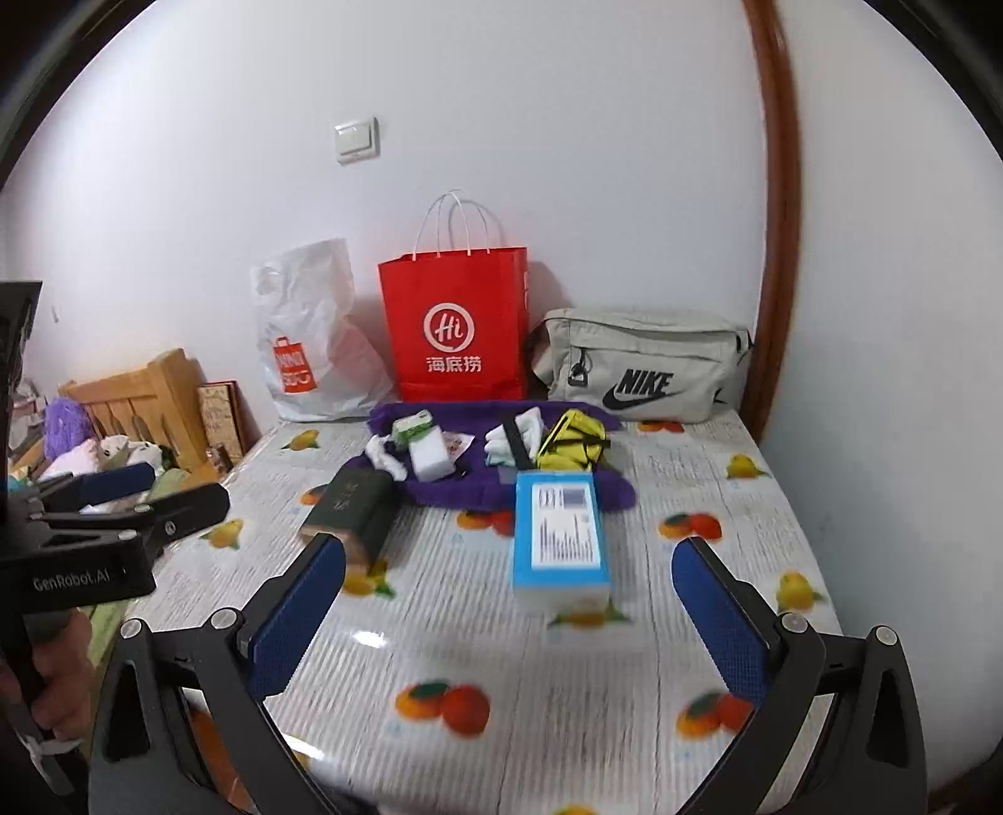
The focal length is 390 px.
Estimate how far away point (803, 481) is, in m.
0.566
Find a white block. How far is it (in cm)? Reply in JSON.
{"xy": [433, 461], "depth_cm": 51.4}
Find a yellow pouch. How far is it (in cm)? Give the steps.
Position in the image: (574, 442)
Edges: (547, 433), (602, 462)
Span in the image = √((602 − 547)² + (462 − 433)²) = 62 px
True span ≈ 8.5 cm
Depth = focal length × true span / span in the image = 390 × 8.5 / 62 = 53.5 cm
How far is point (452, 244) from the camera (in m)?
0.660
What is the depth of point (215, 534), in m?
0.429
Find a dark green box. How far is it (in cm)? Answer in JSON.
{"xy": [351, 511], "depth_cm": 39.6}
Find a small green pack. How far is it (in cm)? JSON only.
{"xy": [411, 427], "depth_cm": 54.6}
